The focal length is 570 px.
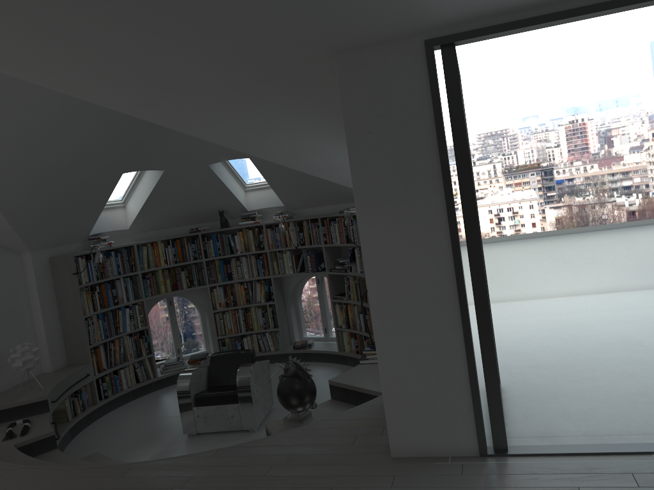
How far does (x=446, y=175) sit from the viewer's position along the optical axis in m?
3.18

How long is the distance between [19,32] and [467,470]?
11.3 ft

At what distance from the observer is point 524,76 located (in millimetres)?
18539

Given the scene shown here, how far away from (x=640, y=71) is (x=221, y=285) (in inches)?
574

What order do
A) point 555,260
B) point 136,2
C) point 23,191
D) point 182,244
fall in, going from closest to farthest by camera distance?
point 136,2, point 23,191, point 555,260, point 182,244

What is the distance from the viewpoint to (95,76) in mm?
3457

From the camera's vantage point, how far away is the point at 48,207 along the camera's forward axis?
611 centimetres

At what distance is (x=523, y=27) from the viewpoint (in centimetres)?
301

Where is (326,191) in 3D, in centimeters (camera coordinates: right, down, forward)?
(0, -49, 748)

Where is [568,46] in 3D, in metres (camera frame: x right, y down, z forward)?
(7.58, -5.70, 17.75)

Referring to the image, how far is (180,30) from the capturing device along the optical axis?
308 centimetres

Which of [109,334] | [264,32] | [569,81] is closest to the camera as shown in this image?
[264,32]

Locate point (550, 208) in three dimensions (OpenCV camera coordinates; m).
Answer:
(7.35, -0.65, 18.65)

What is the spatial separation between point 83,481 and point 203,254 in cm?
457

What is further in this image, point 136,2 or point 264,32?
point 264,32

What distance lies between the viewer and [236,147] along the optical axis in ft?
14.4

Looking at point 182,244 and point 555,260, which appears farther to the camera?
point 182,244

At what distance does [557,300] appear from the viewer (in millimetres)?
6662

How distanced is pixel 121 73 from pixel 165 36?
491 millimetres

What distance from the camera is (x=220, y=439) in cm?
582

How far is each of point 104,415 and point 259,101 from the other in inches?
202

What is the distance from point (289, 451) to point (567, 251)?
14.8 ft

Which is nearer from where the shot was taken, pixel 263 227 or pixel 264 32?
pixel 264 32
